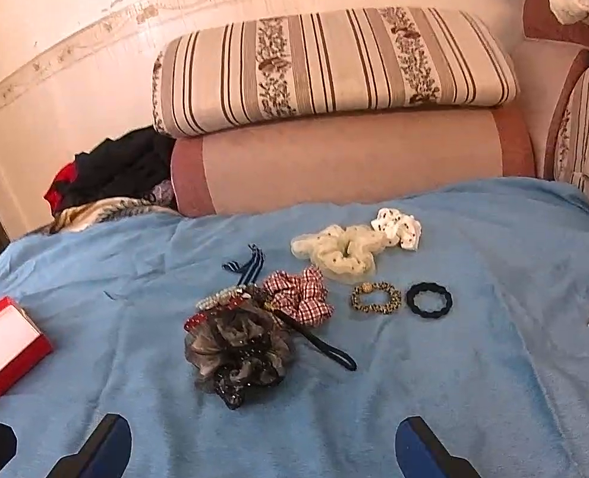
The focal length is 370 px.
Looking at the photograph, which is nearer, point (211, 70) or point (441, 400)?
point (441, 400)

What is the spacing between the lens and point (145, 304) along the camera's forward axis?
48.2 centimetres

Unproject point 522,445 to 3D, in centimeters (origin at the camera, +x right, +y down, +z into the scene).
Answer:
(19.5, 15.5, 22.2)

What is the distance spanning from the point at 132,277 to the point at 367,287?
37.9 centimetres

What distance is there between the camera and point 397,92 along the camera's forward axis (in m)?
0.627

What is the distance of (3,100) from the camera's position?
93.2 cm

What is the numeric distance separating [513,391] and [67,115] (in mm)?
1290

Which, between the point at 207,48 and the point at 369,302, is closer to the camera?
the point at 369,302

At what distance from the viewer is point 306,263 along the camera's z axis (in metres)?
0.517

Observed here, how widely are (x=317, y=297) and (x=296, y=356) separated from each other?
7.2 cm

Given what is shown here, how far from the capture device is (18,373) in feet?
1.201

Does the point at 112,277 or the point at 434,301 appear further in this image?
the point at 112,277

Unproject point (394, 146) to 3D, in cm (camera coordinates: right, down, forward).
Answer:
(19.9, -19.0, 69.7)

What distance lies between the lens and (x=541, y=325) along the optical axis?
33.3 cm

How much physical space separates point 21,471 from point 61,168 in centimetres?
108.8

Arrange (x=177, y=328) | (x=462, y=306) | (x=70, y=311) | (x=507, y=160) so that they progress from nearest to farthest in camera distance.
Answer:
(x=462, y=306), (x=177, y=328), (x=70, y=311), (x=507, y=160)

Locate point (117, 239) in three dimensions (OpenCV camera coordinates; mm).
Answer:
(-369, -13, 709)

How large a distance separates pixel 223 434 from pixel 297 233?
1.241 feet

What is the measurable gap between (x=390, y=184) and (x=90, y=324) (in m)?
0.598

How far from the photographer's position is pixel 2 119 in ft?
3.165

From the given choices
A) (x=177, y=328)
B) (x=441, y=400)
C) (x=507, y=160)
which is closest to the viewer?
(x=441, y=400)

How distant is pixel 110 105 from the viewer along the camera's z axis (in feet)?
3.158

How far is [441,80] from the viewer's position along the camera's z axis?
611mm
